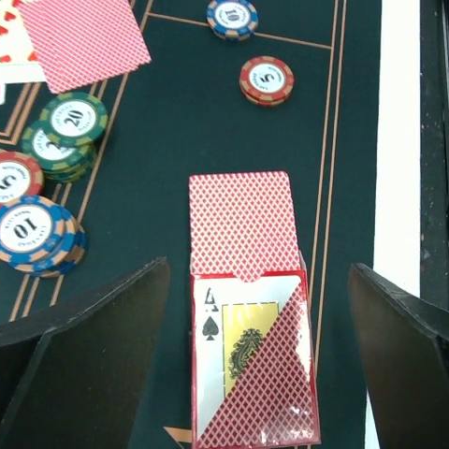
distance, fingertips to the red-backed card at pixel (254,387) (inches):
3
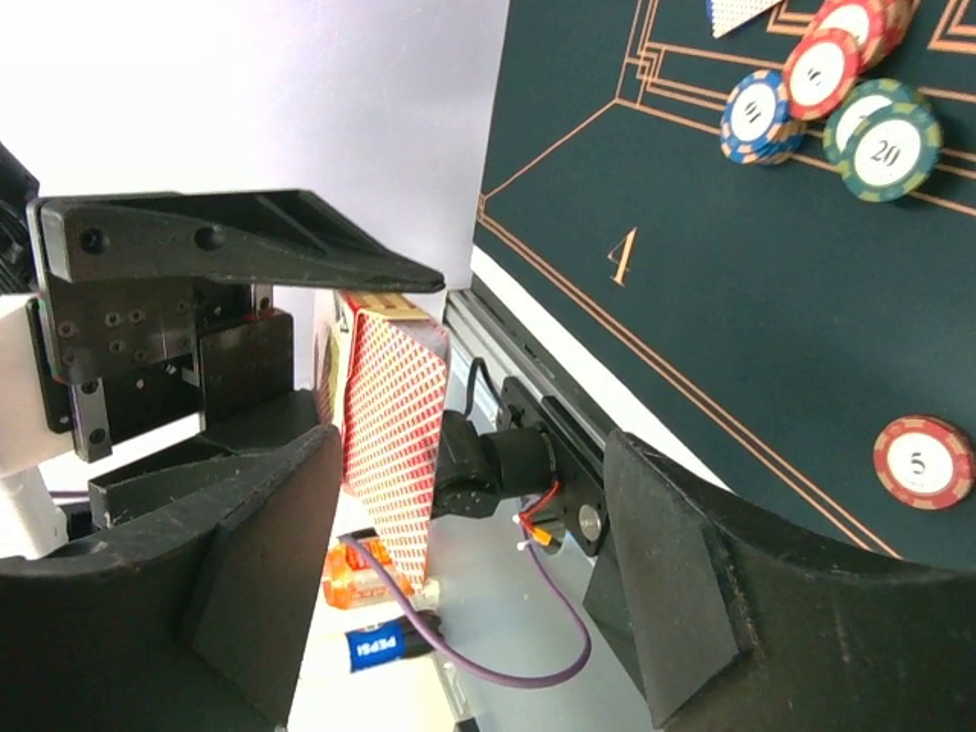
distance, fingertips to the chip at pixel (923,456) (inches):
9
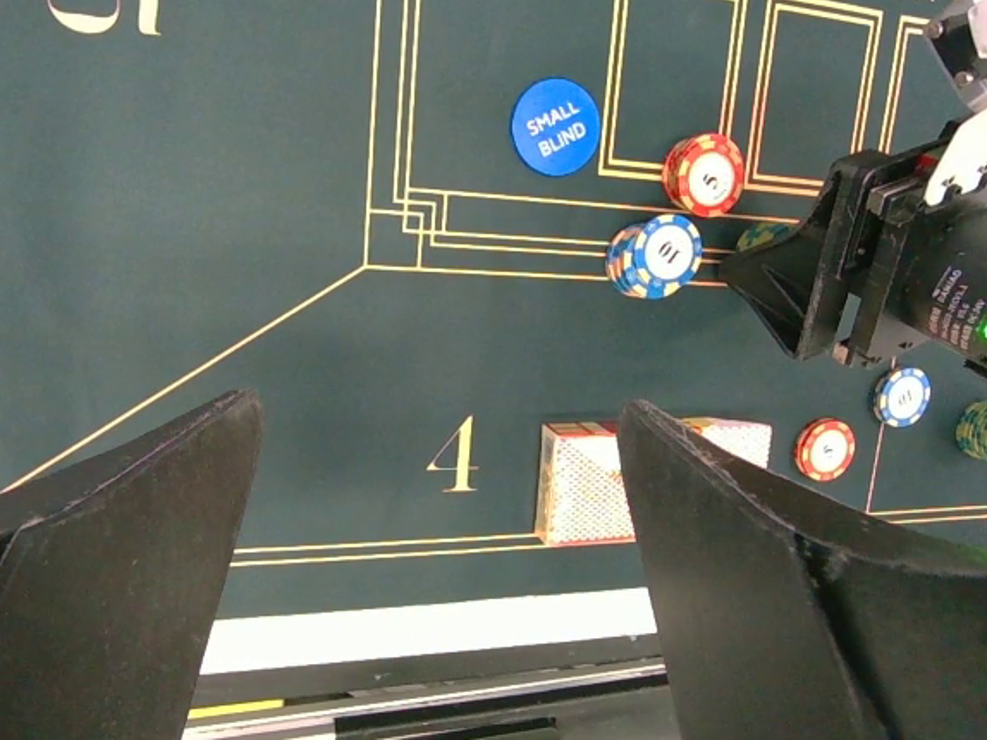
distance, fingertips to the blue-striped chip at pixel (903,391) (inches):
16
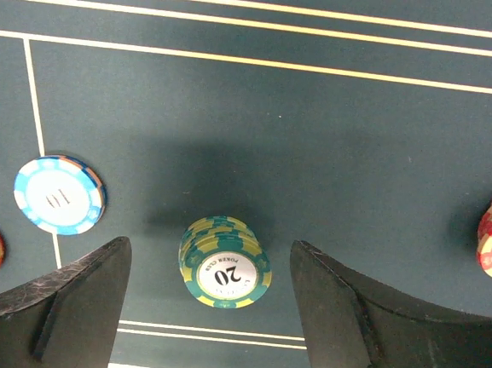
distance, fingertips to the blue chip at pixel (59,192) (inches):
3
